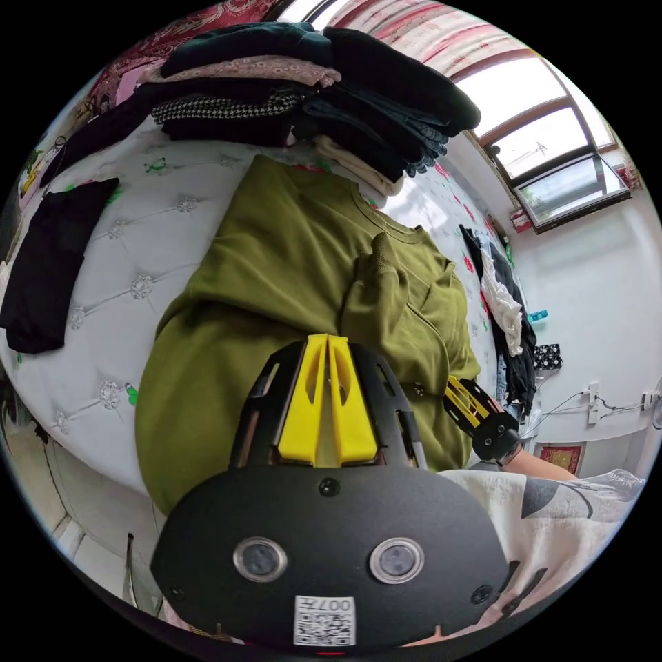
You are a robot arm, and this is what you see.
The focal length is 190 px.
In this photo, of the spot at 429,410 and the spot at 196,276, the more distant one is the spot at 429,410.
In this photo, of the spot at 295,295 and the spot at 480,283, the more distant one is the spot at 480,283.
By my estimate, the spot at 447,464 is three hundred seventy-six millimetres from the camera.
